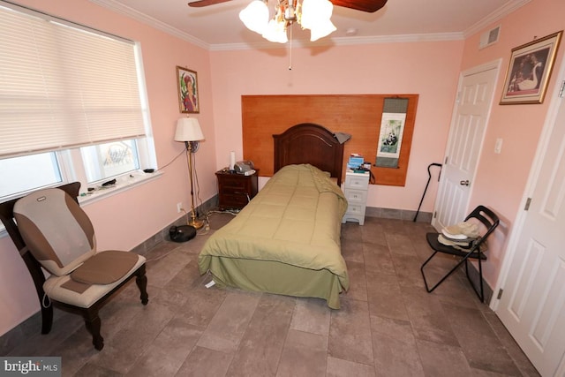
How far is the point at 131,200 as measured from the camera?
8.83 feet

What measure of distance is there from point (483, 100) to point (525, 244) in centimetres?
155

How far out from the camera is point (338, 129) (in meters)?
3.79

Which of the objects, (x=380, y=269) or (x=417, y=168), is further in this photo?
(x=417, y=168)

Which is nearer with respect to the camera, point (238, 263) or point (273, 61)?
point (238, 263)

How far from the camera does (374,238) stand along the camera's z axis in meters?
3.33

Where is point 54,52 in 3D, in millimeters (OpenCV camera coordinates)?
(-1722, -1026, 1926)

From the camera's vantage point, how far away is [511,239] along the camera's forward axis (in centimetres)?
199

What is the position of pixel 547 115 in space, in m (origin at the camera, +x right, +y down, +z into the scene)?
(1.78, -0.49, 1.71)

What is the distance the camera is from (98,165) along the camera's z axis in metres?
2.50

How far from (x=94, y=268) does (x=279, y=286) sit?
1.42 meters

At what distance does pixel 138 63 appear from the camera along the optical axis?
268 centimetres

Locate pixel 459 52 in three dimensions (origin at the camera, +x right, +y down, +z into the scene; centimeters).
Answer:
(223, -171, 321)

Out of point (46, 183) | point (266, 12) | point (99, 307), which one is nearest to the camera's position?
point (266, 12)

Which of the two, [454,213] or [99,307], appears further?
[454,213]

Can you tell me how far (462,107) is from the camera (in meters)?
3.11

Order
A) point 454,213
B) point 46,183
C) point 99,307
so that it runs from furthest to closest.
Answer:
point 454,213 → point 46,183 → point 99,307

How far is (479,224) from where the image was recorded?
100 inches

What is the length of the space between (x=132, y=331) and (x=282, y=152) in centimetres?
294

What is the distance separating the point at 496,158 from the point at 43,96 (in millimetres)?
3730

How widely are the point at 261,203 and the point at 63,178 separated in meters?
1.77

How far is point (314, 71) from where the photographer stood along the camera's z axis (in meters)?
3.66

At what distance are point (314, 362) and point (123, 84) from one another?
2948 mm
